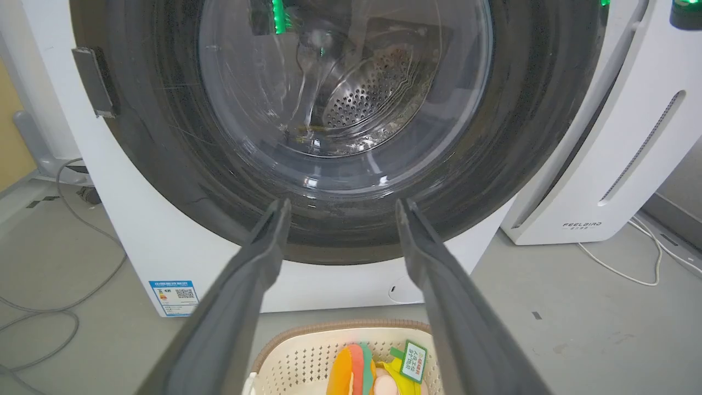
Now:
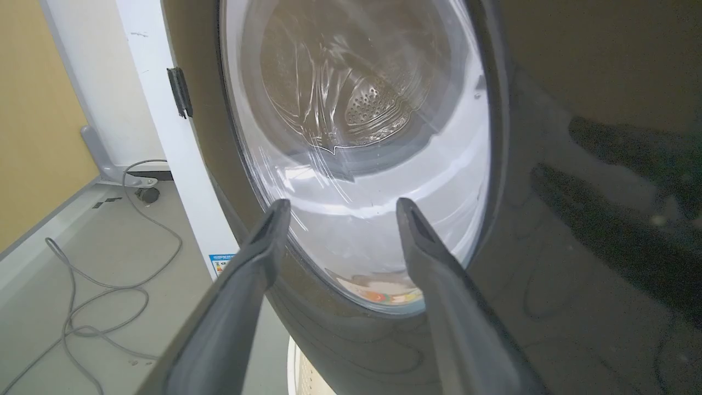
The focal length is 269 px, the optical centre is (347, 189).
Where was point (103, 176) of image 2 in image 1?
[41, 170]
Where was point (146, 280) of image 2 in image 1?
[79, 301]
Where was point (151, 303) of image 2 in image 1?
[81, 331]
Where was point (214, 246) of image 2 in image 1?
[154, 271]
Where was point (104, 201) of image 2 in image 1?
[42, 199]
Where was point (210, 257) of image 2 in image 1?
[151, 283]
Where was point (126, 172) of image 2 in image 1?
[66, 167]
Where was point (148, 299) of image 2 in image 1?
[77, 326]
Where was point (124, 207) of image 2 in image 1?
[60, 209]
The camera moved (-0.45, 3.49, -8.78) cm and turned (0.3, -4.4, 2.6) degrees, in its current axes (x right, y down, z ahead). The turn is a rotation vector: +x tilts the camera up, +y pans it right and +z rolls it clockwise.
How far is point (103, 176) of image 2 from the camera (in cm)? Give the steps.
Match in image 1: (41, 170)
Lens distortion: too large to triangulate
Depth by eye ≈ 90.3 cm
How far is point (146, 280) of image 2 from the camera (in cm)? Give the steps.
Match in image 1: (79, 301)
Lens distortion: too large to triangulate
Depth by eye ≈ 66.0 cm
